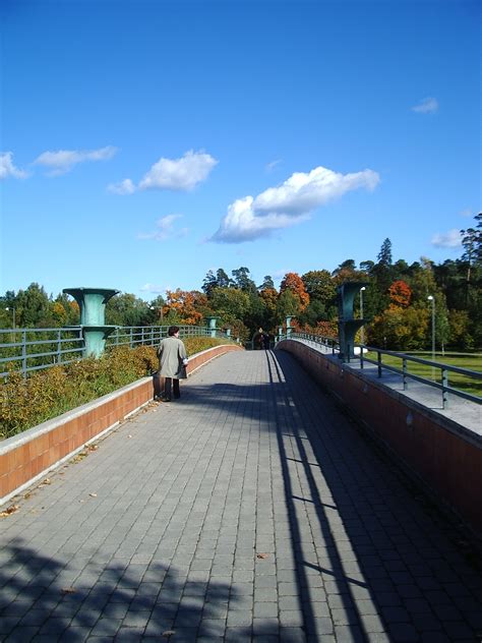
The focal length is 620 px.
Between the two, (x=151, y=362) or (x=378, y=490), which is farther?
(x=151, y=362)

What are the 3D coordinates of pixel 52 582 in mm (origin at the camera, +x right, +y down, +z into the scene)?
(-1258, 1739, 4148)

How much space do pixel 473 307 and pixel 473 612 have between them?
71430 millimetres

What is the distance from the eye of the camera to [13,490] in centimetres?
596

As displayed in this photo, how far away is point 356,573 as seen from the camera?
4281 mm

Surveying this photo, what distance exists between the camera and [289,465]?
7508 mm

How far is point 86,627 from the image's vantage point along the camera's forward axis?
3.57 metres

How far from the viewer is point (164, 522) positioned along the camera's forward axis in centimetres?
541

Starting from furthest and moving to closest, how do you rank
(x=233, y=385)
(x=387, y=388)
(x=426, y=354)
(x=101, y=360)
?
(x=426, y=354), (x=233, y=385), (x=101, y=360), (x=387, y=388)

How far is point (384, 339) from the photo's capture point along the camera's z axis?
245 feet

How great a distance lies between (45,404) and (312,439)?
3854 mm

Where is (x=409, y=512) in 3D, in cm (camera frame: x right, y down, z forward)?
(151, 171, 559)

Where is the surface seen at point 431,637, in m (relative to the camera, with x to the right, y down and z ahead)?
(1.04, 1.72, 3.39)

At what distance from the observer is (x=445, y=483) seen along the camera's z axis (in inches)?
220

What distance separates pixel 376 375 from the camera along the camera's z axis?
32.4ft

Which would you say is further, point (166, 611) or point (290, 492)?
point (290, 492)

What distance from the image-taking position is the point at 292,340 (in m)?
31.2

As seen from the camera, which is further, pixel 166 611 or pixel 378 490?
pixel 378 490

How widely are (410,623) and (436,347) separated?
72396 millimetres

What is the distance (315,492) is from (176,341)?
22.0ft

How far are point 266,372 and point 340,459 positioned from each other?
43.2 ft

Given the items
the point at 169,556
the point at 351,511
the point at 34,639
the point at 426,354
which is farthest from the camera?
the point at 426,354

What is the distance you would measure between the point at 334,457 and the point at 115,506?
3094 millimetres
